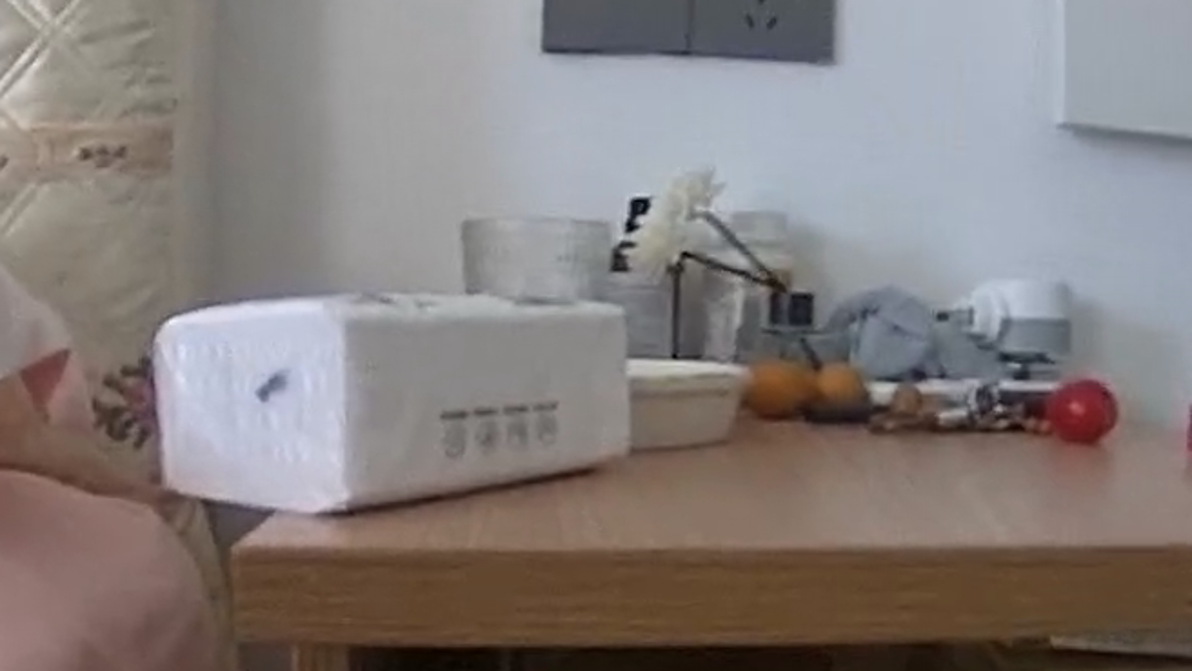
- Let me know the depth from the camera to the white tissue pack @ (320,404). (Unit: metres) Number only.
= 0.352
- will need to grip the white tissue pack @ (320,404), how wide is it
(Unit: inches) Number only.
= 2.2
